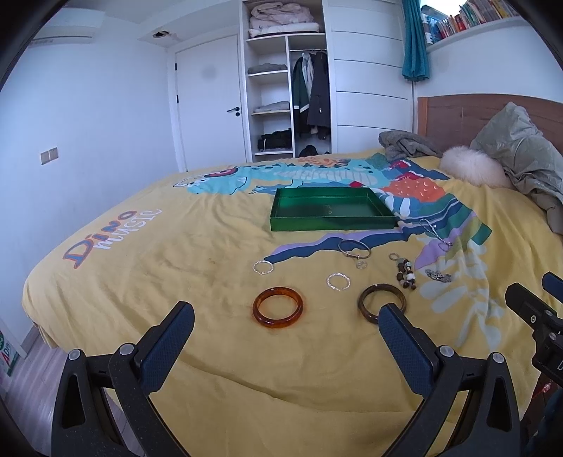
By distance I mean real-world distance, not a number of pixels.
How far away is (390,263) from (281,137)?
1.758m

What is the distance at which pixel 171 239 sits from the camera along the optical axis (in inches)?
19.68

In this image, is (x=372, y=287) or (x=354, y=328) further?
(x=372, y=287)

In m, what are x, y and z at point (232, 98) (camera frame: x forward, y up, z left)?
(2.001, 1.586, 0.603)

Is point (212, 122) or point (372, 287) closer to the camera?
point (372, 287)

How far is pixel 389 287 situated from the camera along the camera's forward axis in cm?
32.0

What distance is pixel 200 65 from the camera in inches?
70.07

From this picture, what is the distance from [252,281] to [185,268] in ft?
0.476

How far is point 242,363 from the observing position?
0.788ft

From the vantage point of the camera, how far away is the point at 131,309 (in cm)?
29.0

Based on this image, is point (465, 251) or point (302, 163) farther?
point (302, 163)

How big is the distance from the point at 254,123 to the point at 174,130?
1234mm

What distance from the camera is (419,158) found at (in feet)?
2.780

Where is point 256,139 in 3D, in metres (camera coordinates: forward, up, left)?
(1.886, 0.950, 0.283)

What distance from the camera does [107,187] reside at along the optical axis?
1385mm

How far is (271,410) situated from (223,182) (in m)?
0.891

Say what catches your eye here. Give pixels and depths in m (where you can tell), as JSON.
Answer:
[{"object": "chain", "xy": [435, 232]}, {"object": "brooch", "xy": [438, 276], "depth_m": 0.322}, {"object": "bed", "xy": [176, 246], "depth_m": 0.467}, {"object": "orange bangle", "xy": [278, 308]}, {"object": "thin silver bangle", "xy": [354, 248]}, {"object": "green tray", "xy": [333, 211]}]

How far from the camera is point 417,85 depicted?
1223 millimetres
